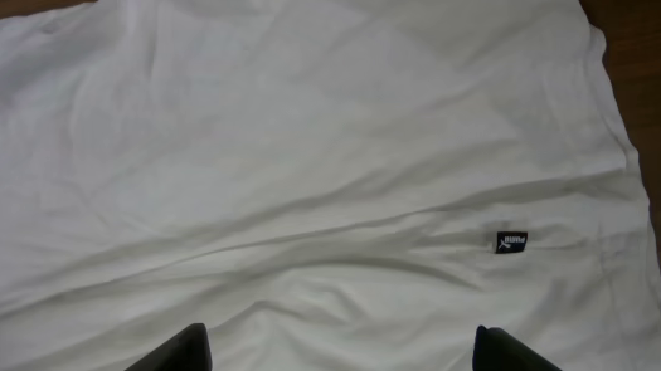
In three-dimensional space, how far apart are point (468,118) and point (333,248), in millimeters? A rough figure will do. Don't use digits.
Answer: One hundred fourteen millimetres.
I'd like the distance from the camera to point (82,120). Measure in millimeters. A rough figure will do. Don't use digits.
Answer: Two hundred sixty-nine millimetres.
how far apart point (82,120) and point (408,172)
Measure in millimeters. A rough figure will do. Don't use digits.
Answer: Two hundred ten millimetres.
I need to know which is nearer the camera, point (618,33) or point (86,126).
Answer: Point (618,33).
How far away does point (408,172) sit from the point where this was shot, in millimeters? A rough figure will do. Don't use digits.
Answer: Two hundred forty-six millimetres.
Give me the range from the camera to point (468,118). Measure in millimeters. A rough figure will do. Don't use digits.
Answer: Two hundred forty-two millimetres.
